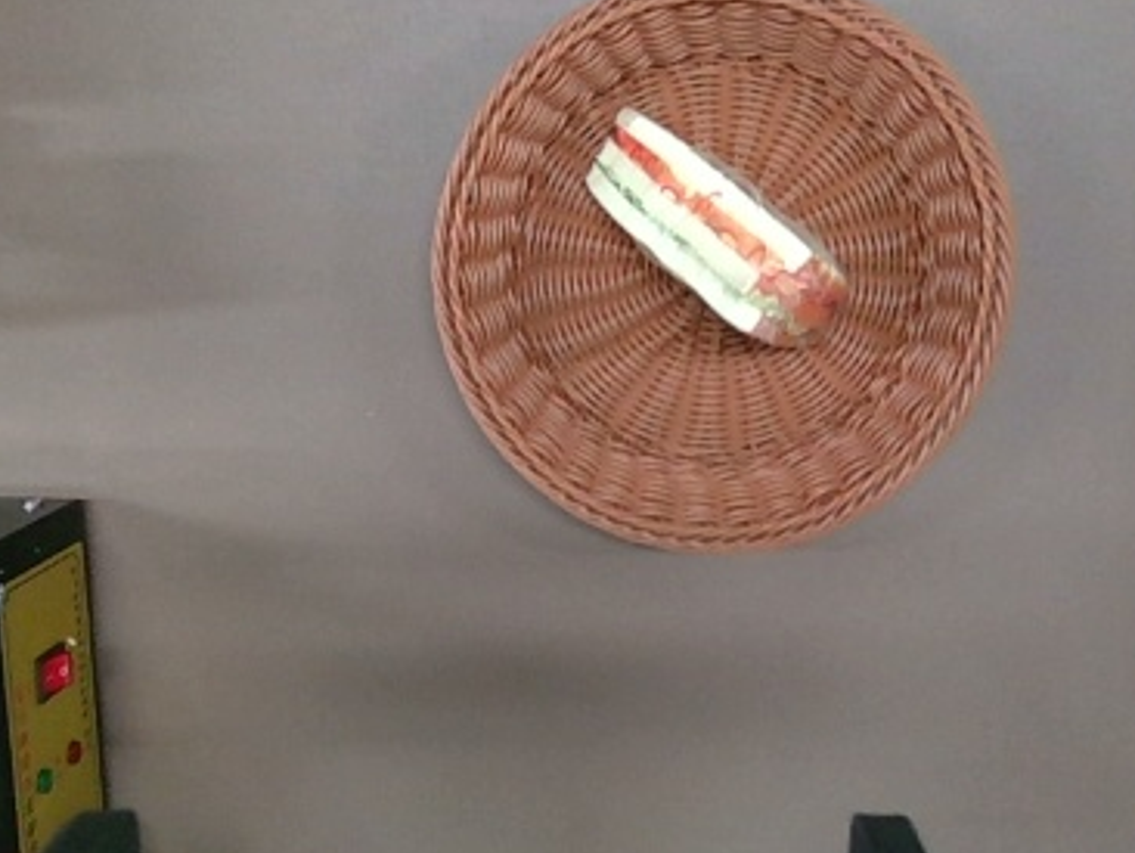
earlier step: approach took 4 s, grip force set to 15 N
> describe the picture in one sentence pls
A wrapped sandwich lies in a round wicker basket on a grey surface, with part of a device with a gold panel and a red switch at the lower left and the tips of the open gripper at the bottom edge.
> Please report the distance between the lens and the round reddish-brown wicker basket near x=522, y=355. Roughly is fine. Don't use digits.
Six hundred fifty-seven millimetres
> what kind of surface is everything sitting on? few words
plain grey surface
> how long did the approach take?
4 s
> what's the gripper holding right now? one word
nothing
